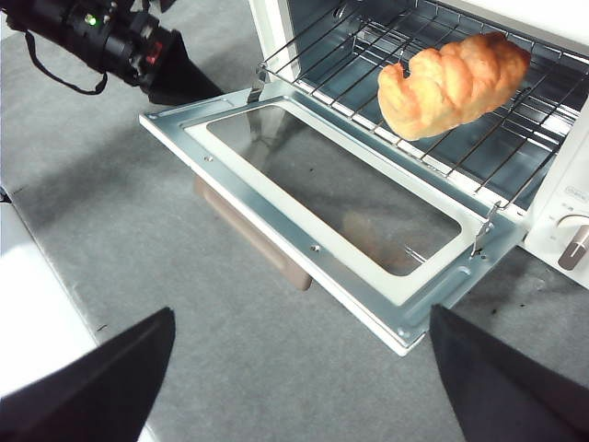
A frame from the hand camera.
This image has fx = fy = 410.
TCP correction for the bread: Right: 10.7 centimetres, up: 5.5 centimetres.
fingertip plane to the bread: 20.1 centimetres.
